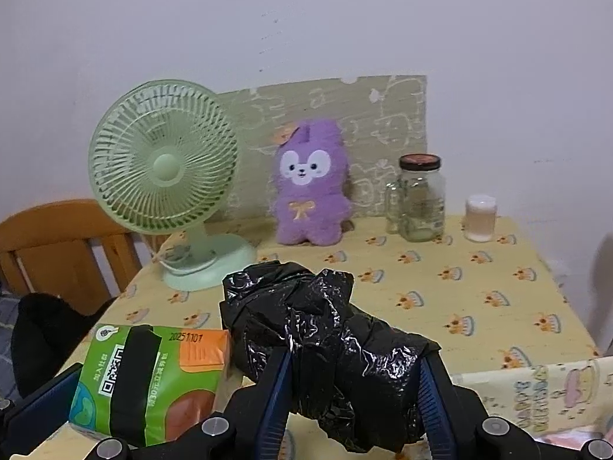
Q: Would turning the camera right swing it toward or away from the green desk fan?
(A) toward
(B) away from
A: (B)
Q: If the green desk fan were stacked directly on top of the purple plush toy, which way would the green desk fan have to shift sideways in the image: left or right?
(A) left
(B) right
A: (B)
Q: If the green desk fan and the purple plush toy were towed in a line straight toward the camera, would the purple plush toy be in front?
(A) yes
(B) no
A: (B)
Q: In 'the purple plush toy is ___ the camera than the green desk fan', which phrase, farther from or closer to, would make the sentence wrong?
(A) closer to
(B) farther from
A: (A)
